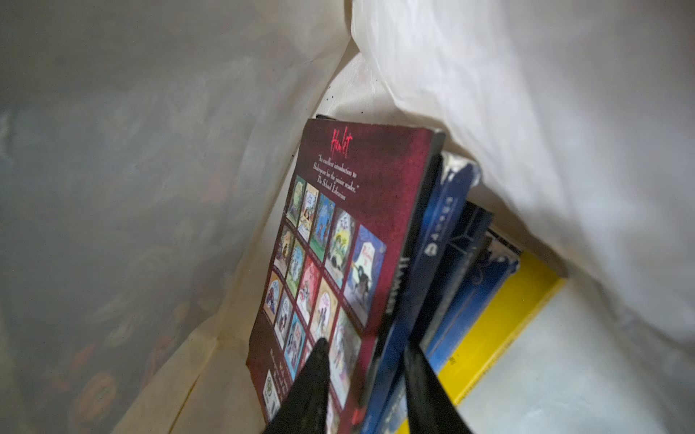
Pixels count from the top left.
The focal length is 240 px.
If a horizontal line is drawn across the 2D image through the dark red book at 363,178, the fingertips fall below it.
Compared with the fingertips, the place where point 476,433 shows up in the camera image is lower.
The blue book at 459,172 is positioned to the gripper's right.
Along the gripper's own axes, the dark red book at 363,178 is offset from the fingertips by 0 cm right, 5 cm up and 4 cm forward.
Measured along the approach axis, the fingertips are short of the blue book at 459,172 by 1 cm.
